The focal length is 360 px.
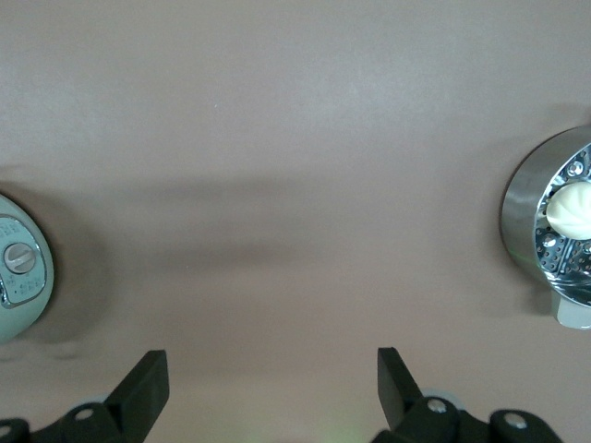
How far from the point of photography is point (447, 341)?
564mm

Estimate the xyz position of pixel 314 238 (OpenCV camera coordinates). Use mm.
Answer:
(24, 23, 526)

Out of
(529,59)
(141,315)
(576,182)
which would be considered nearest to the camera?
(529,59)

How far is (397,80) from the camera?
46.9cm

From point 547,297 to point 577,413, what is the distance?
0.746ft

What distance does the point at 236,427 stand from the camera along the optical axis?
618mm

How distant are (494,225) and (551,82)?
200 mm

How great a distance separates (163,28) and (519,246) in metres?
0.556

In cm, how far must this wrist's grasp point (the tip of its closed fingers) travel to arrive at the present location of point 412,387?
6.8

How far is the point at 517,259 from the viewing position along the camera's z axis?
50.6 centimetres

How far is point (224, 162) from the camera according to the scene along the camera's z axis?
502 millimetres

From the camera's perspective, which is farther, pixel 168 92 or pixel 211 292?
pixel 211 292

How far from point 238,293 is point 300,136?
0.254 metres

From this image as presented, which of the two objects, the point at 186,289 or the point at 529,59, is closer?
the point at 529,59

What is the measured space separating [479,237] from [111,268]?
0.556m

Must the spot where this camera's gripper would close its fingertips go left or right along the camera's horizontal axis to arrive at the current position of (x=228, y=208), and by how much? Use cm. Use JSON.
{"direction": "left", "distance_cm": 9.0}

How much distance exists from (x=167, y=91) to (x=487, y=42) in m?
0.423

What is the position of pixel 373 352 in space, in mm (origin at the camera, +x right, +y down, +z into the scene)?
(122, 208, 572)

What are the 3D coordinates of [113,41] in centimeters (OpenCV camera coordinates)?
(-24.3, -23.9, 46.5)

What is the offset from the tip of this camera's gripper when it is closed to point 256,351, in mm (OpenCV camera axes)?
(-57, 148, 414)

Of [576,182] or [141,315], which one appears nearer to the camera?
[576,182]

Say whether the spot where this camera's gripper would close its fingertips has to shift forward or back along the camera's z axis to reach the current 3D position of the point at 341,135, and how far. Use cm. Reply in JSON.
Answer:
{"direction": "forward", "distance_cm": 32.4}

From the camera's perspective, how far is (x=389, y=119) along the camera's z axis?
48.1 cm

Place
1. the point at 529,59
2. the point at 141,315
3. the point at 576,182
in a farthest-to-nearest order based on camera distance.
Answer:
the point at 141,315
the point at 576,182
the point at 529,59

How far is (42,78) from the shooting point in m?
0.480

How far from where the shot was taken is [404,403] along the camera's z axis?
0.113 m

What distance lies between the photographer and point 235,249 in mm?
534
